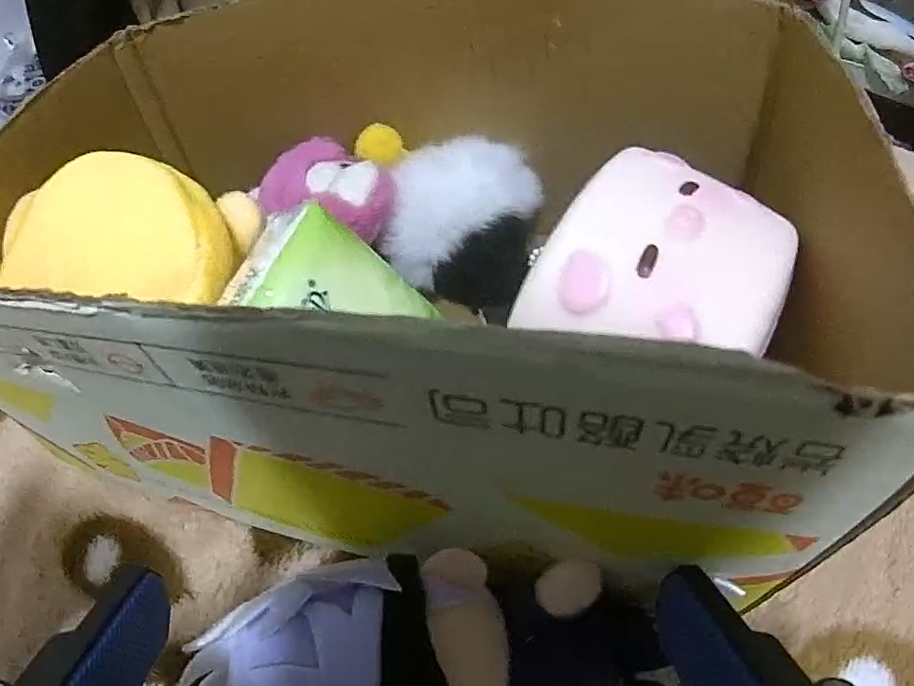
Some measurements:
**Question:** Shove the yellow plush at pixel <119, 221> toward the black-and-white plush at pixel <465, 196>: does it go right or left in this picture?
A) left
B) right
**Answer:** B)

**Question:** From this camera angle, which side of the yellow plush at pixel <119, 221> should you search to find the black-and-white plush at pixel <465, 196>: left or right?
A) right
B) left
**Answer:** A)

